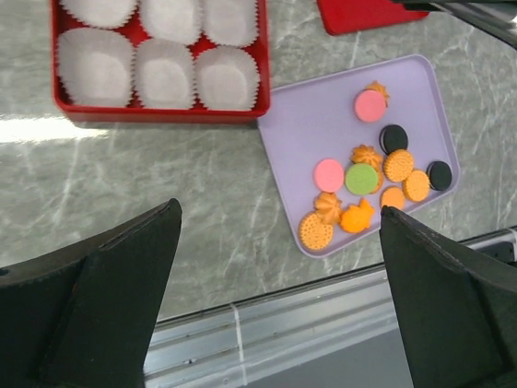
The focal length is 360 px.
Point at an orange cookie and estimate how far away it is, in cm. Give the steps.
Location: (398, 166)
Edge pixels: (387, 177), (410, 153)
Size in the image = sqrt((410 - 387)**2 + (177 - 153)**2) = 33 px
Actual size ~ 4.8 cm
Distance from the camera = focal length * actual size / size in the image = 360 * 4.8 / 33 = 52.4 cm
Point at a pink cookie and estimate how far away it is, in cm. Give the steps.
Location: (328, 173)
Edge pixels: (329, 158), (329, 192)
Size in the image = 192 - 158 = 34 px
Actual size ~ 4.3 cm
Distance from the camera = focal length * actual size / size in the image = 360 * 4.3 / 34 = 45.5 cm
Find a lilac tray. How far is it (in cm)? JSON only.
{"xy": [310, 125], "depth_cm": 47.0}
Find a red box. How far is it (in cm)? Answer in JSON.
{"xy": [134, 113], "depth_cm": 33.6}
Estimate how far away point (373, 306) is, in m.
0.506
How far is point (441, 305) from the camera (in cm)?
8.9
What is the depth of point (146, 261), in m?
0.116
